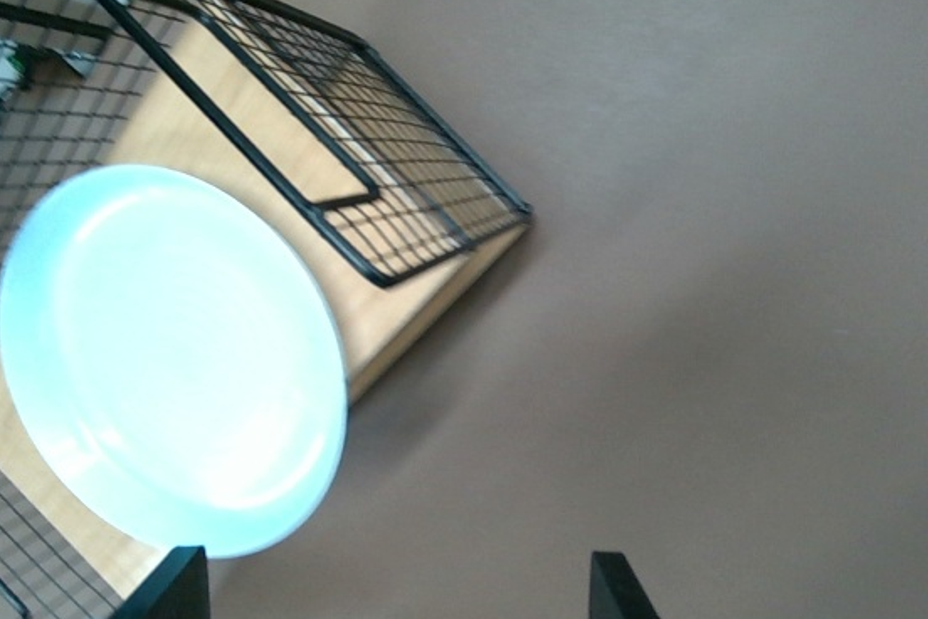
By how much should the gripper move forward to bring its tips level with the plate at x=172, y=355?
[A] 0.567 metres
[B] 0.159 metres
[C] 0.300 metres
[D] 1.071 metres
B
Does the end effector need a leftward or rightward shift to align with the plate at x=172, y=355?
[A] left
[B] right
A
